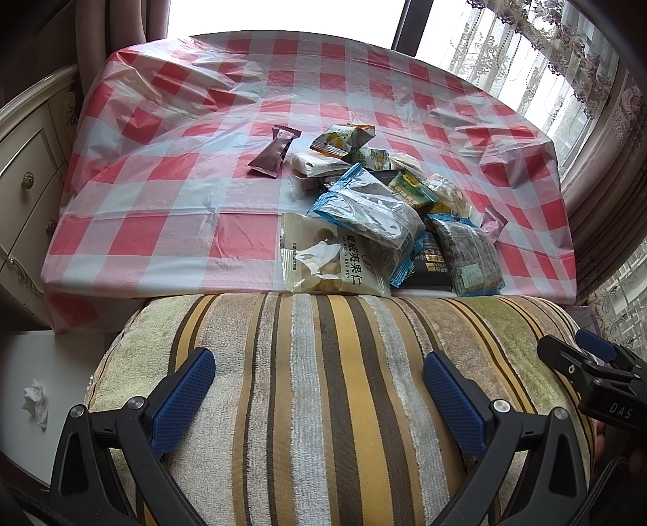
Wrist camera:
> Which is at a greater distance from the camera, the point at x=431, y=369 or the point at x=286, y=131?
The point at x=286, y=131
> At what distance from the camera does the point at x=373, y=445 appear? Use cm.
7.8 centimeters
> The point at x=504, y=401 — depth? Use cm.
6.3 centimeters
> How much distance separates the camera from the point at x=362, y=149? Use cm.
27.3 centimeters
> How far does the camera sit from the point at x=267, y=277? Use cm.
18.9 centimeters
